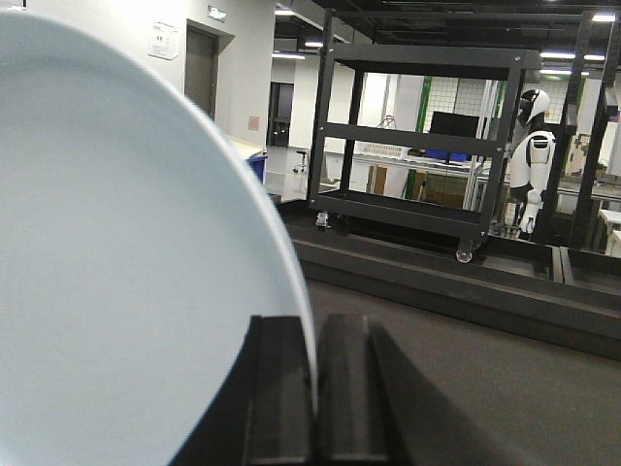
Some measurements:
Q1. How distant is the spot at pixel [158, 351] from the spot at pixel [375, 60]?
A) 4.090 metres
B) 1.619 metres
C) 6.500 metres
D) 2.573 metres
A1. B

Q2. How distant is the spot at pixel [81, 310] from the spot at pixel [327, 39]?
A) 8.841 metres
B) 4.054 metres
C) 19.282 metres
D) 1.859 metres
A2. D

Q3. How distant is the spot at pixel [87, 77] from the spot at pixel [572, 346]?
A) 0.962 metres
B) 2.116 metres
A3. A

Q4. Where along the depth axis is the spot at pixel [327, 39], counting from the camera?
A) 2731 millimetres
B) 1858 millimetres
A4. B

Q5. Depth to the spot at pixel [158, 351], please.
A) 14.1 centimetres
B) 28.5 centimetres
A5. A

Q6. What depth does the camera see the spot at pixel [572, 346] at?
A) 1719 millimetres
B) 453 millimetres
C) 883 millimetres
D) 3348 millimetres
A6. C

